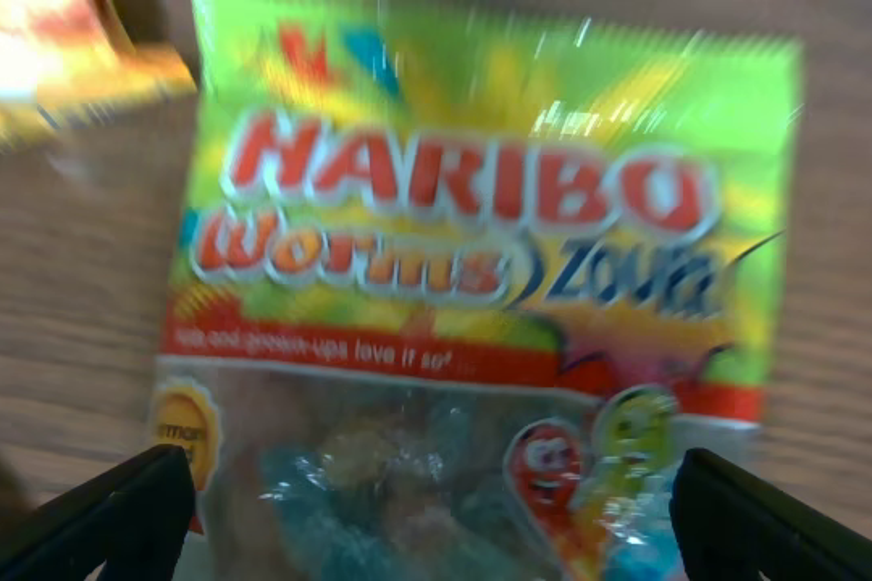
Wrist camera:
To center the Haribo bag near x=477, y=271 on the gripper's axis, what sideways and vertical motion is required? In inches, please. The in-plane displacement from the gripper axis to the Haribo bag near x=477, y=271 amounts to 0.4 in right and 1.1 in up.
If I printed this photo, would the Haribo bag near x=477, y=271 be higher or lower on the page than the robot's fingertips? In the photo, the Haribo bag near x=477, y=271 appears higher than the robot's fingertips.
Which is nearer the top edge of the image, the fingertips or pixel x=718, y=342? Pixel x=718, y=342 is nearer the top of the image than the fingertips.
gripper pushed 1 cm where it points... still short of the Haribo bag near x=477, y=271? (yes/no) Yes
